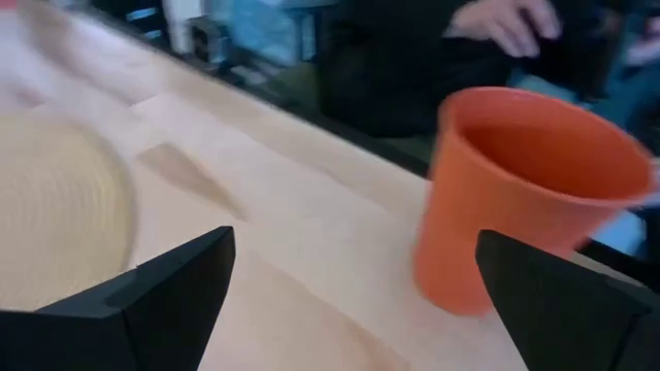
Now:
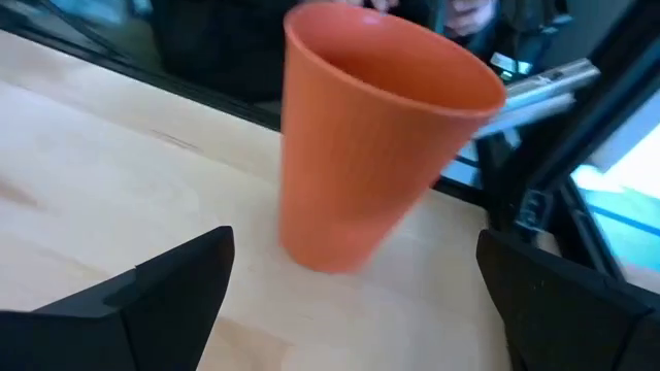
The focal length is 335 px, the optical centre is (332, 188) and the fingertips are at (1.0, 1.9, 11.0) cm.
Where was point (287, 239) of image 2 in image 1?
[419, 279]
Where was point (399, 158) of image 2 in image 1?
[528, 229]
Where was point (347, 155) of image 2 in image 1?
[481, 219]
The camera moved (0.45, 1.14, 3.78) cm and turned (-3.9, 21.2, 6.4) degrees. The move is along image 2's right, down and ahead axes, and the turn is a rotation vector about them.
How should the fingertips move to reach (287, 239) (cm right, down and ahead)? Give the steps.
Match in image 1: (419, 279)
Lens distortion: small
Without the rotation = (419, 279) rotated by (3.9, -21.2, -6.4) degrees = (301, 249)
Parallax in x = 301 - 287 = 14 px
Pixels from centre = 301 - 332 = -31 px
Depth = (focal length · move right - pixels from centre · move ahead) / parallax = (335 · 0.45 - (-31) · 3.78) / 14 = (150.75 - (-117.18)) / 14 = 267.93 / 14 = 19.1 cm
Right of the camera = (x - centre x) · depth / focal length = (287 - 332) · 19.1 / 335 = -2.6 cm
Down from the camera = (y - centre y) · depth / focal length = (239 - 188) · 19.1 / 335 = 2.9 cm
From the fingertips = (right, down, depth) - fingertips = (-2.6, 2.9, 19.1) - (1.0, 1.9, 11.0) = (-3.6, 1.0, 8.1) cm
Between the fingers? no
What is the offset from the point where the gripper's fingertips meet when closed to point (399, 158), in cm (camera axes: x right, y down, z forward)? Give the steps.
Match in image 1: (528, 229)
Lens distortion: small
Without the rotation = (528, 229) rotated by (3.9, -21.2, -6.4) degrees = (387, 189)
Parallax in y = 189 - 158 = 31 px
Pixels from centre = 189 - 188 = 1 px
Depth = (focal length · move down - pixels from centre · move ahead) / parallax = (335 · 1.14 - 1 · 3.78) / 31 = (381.9 - 3.78) / 31 = 378.12 / 31 = 12.2 cm
Right of the camera = (x - centre x) · depth / focal length = (399 - 332) · 12.2 / 335 = 2.4 cm
Down from the camera = (y - centre y) · depth / focal length = (158 - 188) · 12.2 / 335 = -1.1 cm
From the fingertips = (right, down, depth) - fingertips = (2.4, -1.1, 12.2) - (1.0, 1.9, 11.0) = (1.4, -3.0, 1.2) cm
Between the fingers? no
